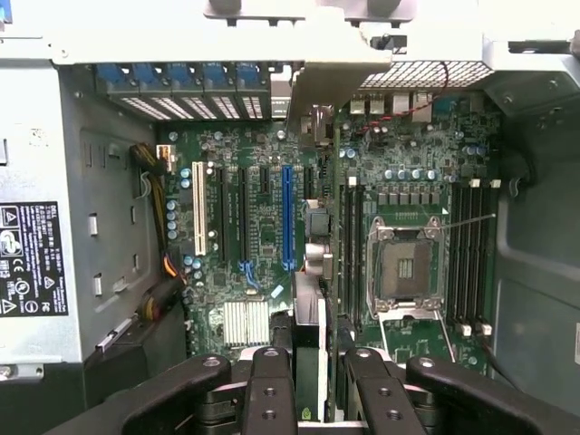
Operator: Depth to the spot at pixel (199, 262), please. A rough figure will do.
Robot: 34 centimetres
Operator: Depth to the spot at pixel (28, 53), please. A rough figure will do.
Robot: 18 centimetres
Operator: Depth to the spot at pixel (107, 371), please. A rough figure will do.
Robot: 22 centimetres
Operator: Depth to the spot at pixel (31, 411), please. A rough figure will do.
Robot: 20 centimetres
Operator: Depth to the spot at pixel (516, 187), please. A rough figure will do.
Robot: 32 centimetres
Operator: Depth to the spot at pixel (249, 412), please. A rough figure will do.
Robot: 7 centimetres
